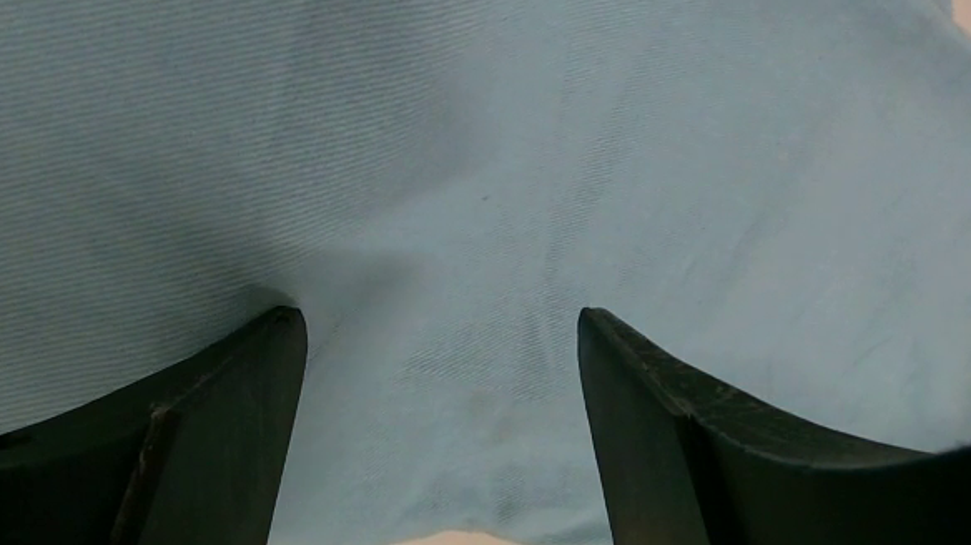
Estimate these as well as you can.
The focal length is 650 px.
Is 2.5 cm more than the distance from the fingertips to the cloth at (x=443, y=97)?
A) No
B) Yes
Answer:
A
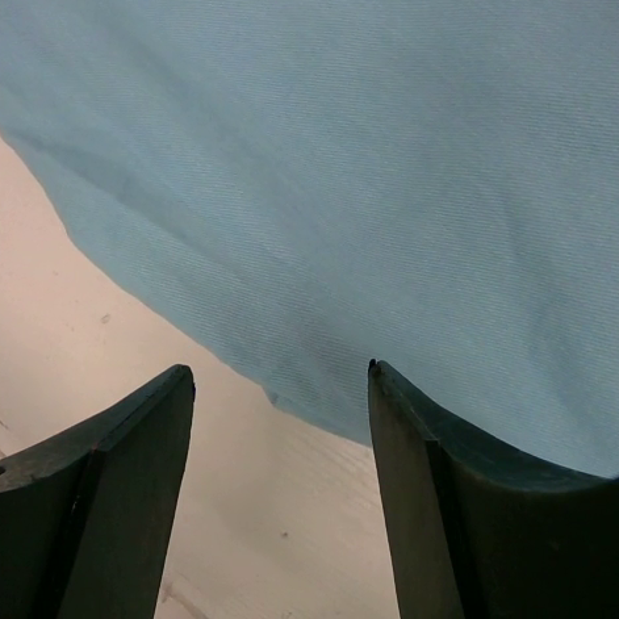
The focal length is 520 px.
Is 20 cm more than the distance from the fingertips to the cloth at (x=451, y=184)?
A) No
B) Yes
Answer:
B
